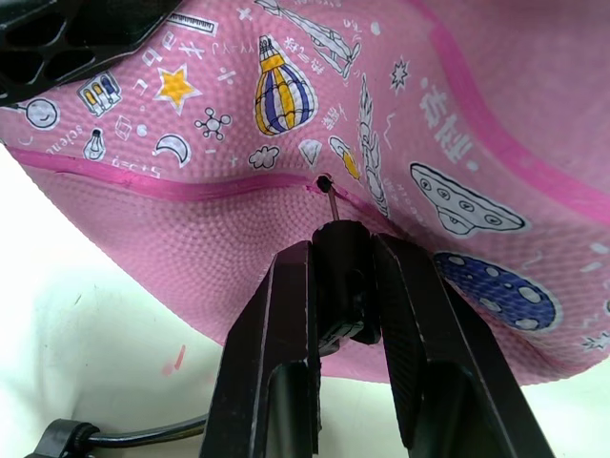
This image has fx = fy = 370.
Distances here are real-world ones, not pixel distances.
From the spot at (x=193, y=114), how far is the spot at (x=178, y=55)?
1.2 cm.
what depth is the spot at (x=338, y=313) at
8.2 cm.
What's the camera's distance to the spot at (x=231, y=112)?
8.5 cm.
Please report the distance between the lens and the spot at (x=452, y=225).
6.7 cm.
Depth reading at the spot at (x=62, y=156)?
8.4 cm.
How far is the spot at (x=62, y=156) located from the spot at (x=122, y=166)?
1.5 cm.
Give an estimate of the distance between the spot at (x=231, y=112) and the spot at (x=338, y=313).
5.1 cm.
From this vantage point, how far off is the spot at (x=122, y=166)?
8.3 cm.
